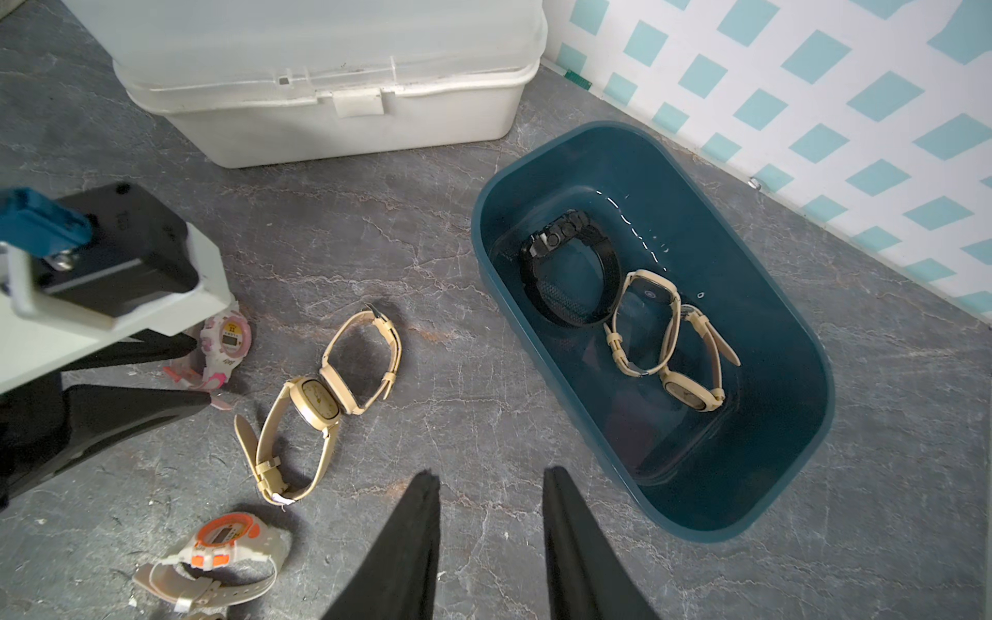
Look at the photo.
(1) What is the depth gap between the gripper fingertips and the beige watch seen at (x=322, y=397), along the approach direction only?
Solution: 113 mm
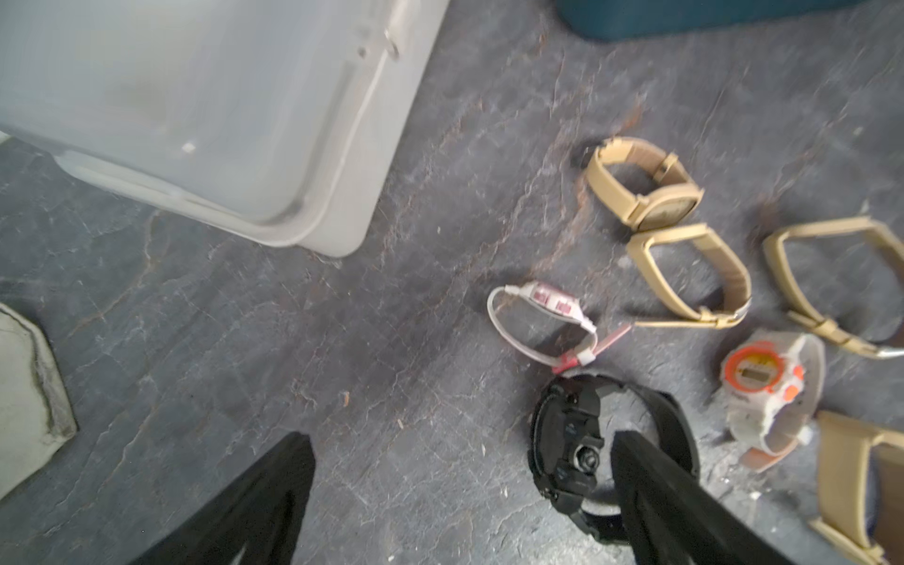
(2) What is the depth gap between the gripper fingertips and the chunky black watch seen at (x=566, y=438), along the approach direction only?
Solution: 35 mm
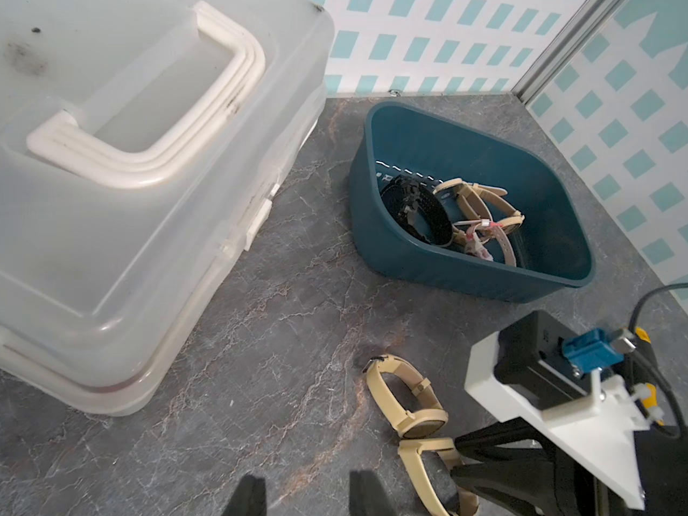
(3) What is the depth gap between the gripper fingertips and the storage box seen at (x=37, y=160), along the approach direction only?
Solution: 79 mm
